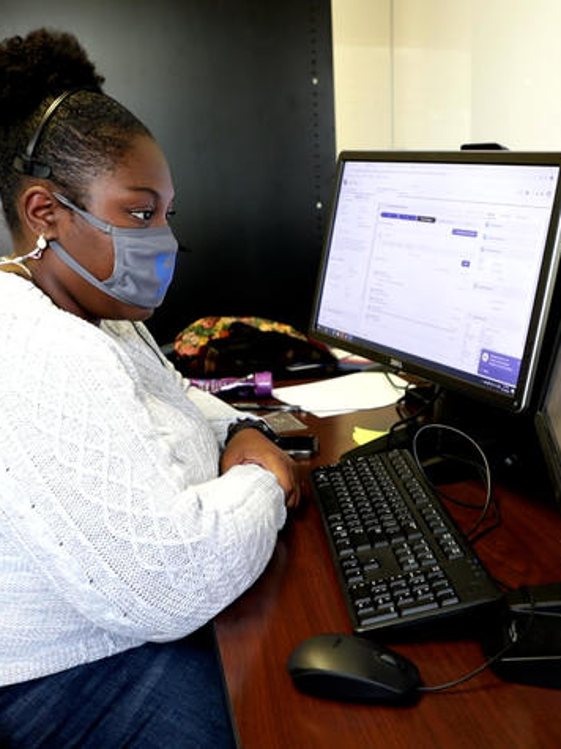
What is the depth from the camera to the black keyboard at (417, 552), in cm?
92.6
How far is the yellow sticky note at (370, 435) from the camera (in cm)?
146.5
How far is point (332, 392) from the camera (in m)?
1.740
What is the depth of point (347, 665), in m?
0.730
